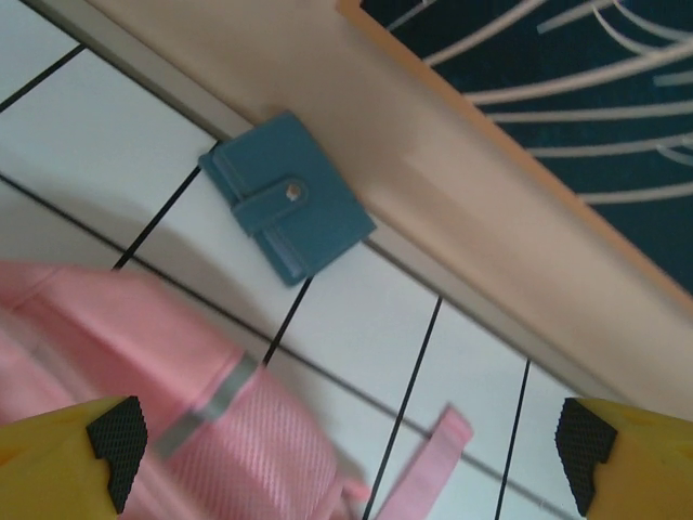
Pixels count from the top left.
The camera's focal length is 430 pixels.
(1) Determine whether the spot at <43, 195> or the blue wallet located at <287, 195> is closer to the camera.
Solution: Of the spot at <43, 195> and the blue wallet located at <287, 195>, the one in front from the camera's view is the spot at <43, 195>.
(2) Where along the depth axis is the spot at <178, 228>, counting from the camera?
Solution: From the viewpoint of this photo, the spot at <178, 228> is 259 mm away.
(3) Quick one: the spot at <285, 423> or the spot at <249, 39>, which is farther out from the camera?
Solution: Comparing how far the spot at <249, 39> and the spot at <285, 423> are from the camera, the farther is the spot at <249, 39>.
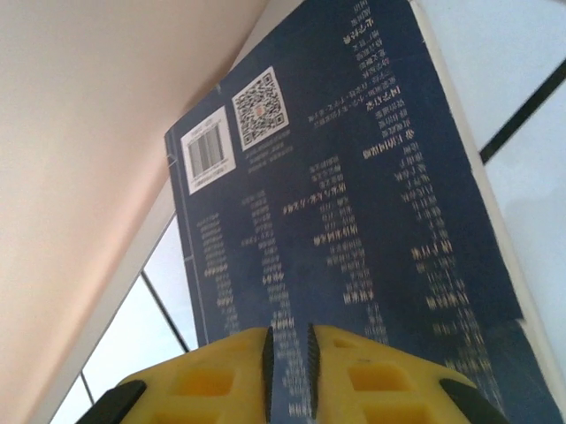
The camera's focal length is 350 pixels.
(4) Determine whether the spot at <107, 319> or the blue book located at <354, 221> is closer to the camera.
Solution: Of the spot at <107, 319> and the blue book located at <354, 221>, the one in front from the camera's view is the blue book located at <354, 221>.
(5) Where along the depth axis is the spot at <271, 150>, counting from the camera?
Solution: From the viewpoint of this photo, the spot at <271, 150> is 139 mm away.
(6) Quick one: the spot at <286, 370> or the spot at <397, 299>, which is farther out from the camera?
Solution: Comparing how far the spot at <397, 299> and the spot at <286, 370> are from the camera, the farther is the spot at <286, 370>.
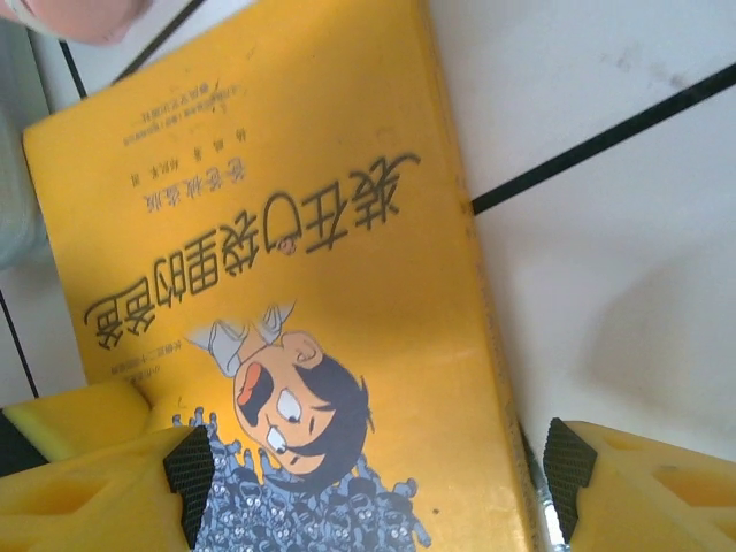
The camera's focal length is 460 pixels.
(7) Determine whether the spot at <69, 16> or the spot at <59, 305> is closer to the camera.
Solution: Of the spot at <69, 16> and the spot at <59, 305>, the one in front from the camera's view is the spot at <69, 16>.
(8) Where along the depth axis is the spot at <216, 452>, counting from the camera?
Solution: From the viewpoint of this photo, the spot at <216, 452> is 142 mm away.
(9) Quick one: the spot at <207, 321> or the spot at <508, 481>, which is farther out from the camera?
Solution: Comparing how far the spot at <508, 481> and the spot at <207, 321> are from the camera, the farther is the spot at <207, 321>.
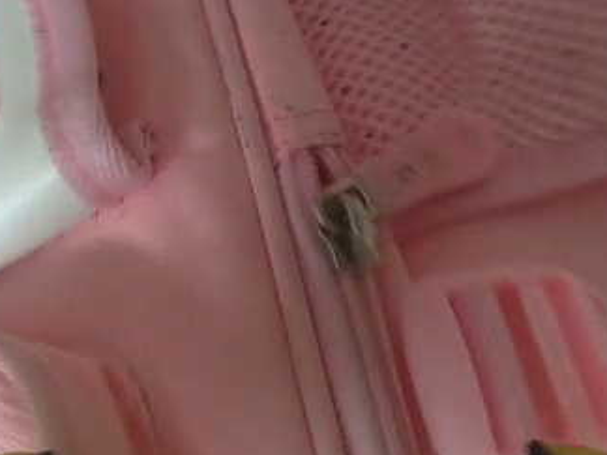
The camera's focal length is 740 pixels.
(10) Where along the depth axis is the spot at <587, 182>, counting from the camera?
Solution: From the viewpoint of this photo, the spot at <587, 182> is 139 mm away.
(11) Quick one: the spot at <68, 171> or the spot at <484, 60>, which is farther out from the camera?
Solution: Comparing how far the spot at <484, 60> and the spot at <68, 171> are from the camera, the farther is the spot at <484, 60>.
